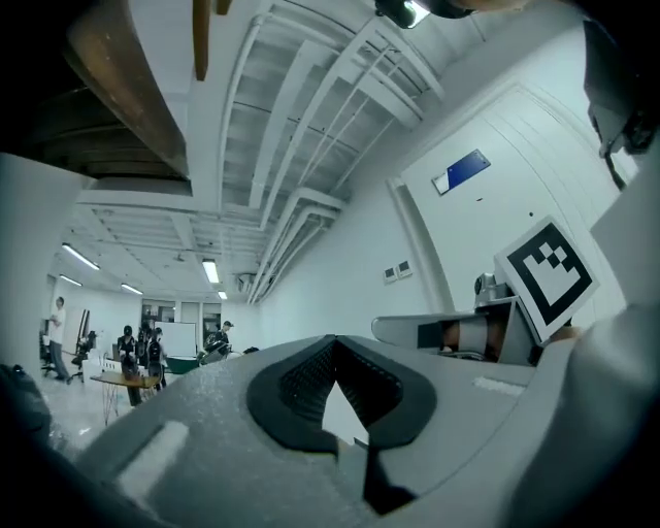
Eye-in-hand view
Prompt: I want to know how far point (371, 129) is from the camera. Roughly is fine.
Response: Roughly 97 centimetres.

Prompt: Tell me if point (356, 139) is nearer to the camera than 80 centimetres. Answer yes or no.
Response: No.

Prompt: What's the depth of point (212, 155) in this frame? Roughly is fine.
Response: Around 74 centimetres.

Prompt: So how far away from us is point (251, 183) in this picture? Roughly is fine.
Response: It's roughly 128 centimetres from the lens.

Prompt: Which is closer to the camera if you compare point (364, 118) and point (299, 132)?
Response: Point (299, 132) is nearer.

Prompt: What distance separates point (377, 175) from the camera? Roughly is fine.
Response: Around 105 centimetres.

